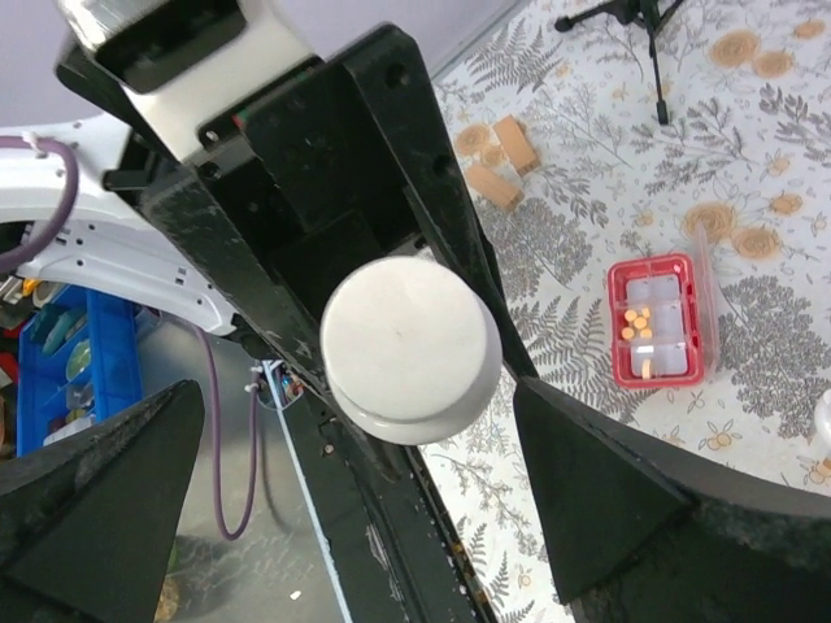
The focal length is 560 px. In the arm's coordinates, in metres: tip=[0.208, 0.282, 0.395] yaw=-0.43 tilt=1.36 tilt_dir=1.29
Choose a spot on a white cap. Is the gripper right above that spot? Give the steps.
White cap: at (409, 348)
Going straight down, the gripper lands at: (358, 386)
Error right in the image ≈ 0.022 m
Error up in the image ≈ 0.003 m
Image right, in the arm's axes = (cos(yaw), sin(yaw)) = (cos(-0.43), sin(-0.43)) = (0.909, -0.417)
Image up, in the arm's axes = (-sin(yaw), cos(yaw)) = (0.417, 0.909)
Move = error right × image right + error up × image up = 0.022 × (0.909, -0.417) + 0.003 × (0.417, 0.909) = (0.021, -0.006) m
Target = tip + move = (0.208, 0.282) + (0.021, -0.006) = (0.229, 0.276) m
Length of the move = √(0.021² + (-0.006)²) = 0.022 m
Lined up (within 0.02 m)? 0.022 ≥ 0.02, so no
